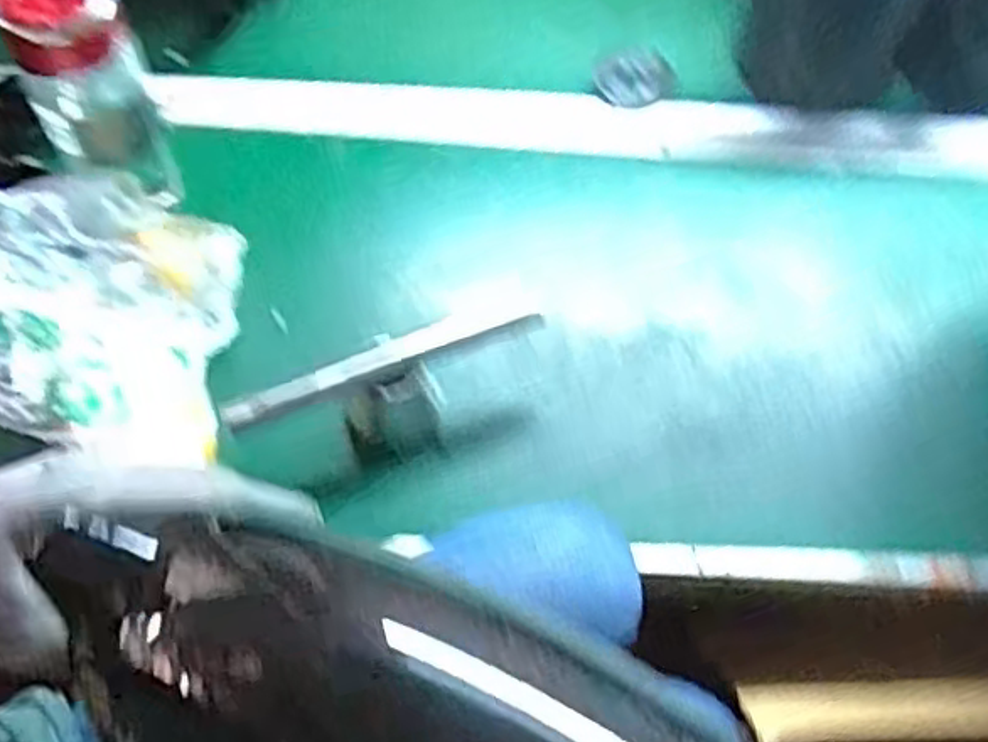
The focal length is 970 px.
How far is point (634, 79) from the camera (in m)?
0.773
